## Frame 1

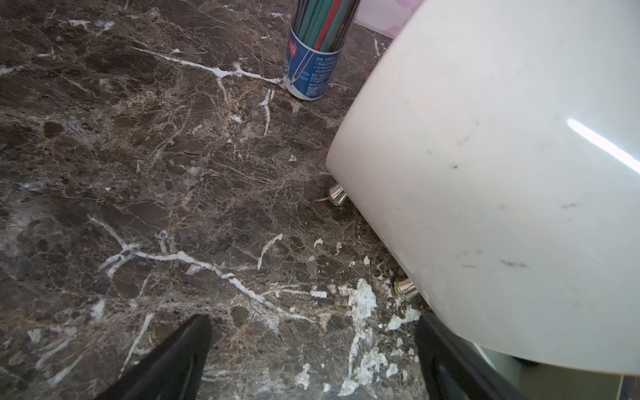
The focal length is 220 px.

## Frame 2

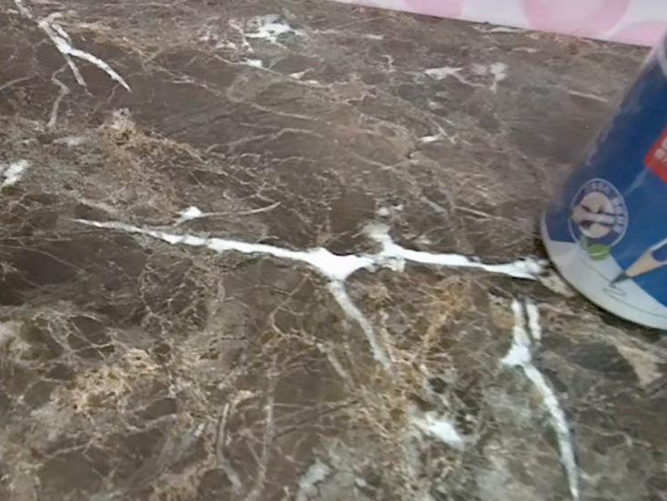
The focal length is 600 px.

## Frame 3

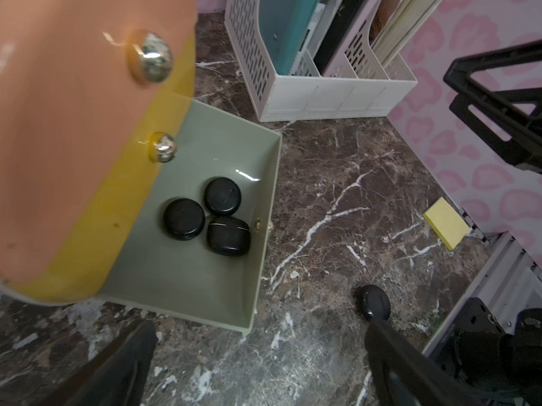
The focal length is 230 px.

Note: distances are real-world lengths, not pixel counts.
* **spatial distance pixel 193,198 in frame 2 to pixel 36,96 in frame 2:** 101 millimeters
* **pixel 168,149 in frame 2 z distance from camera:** 269 millimeters
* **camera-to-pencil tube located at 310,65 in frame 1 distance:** 264 millimeters
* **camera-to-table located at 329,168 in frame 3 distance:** 427 millimeters
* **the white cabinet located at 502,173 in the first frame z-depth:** 94 millimeters
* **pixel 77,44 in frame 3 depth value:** 80 millimeters
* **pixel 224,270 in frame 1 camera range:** 222 millimeters
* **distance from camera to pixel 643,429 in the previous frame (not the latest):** 230 millimeters
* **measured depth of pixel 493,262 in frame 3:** 472 millimeters
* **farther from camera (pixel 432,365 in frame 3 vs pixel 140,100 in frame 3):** pixel 140,100 in frame 3
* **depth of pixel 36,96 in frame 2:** 274 millimeters
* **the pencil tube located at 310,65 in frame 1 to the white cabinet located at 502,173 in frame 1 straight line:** 234 millimeters
